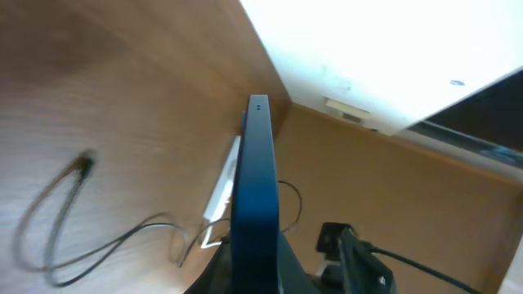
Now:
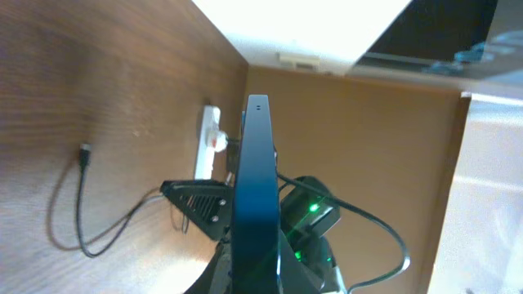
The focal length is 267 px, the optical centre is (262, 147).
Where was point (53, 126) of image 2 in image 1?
[60, 126]
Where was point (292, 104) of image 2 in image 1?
[328, 153]
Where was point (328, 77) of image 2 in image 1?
[372, 135]
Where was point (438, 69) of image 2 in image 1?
[500, 156]
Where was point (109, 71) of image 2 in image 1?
[144, 80]
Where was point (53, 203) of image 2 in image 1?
[32, 213]
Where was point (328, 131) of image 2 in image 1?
[360, 192]
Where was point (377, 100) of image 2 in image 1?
[421, 171]
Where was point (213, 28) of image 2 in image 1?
[266, 61]
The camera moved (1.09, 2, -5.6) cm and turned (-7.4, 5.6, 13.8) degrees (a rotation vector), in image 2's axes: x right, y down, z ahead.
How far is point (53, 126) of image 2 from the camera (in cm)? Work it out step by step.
In image 1: (60, 126)
Lens distortion: small
Corrected for the turn = (60, 126) rotated by (7.4, -5.6, -13.8) degrees = (11, 145)
Disparity in x = 11 - 53 = -42 px
Pixels from centre = 11 - 262 = -251 px
Depth = (focal length * move right - pixels from centre * move ahead) / disparity = (267 * 1.09 - (-251) * (-5.6)) / (-42) = (291.03 - 1405.6) / (-42) = -1114.57 / (-42) = 26.5 cm
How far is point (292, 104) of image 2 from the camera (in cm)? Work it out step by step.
In image 1: (328, 153)
Lens distortion: small
Corrected for the turn = (328, 153) rotated by (7.4, -5.6, -13.8) degrees = (297, 106)
Disparity in x = 297 - 292 = 5 px, too small to triangulate
Estimated depth ~ 103.1 cm
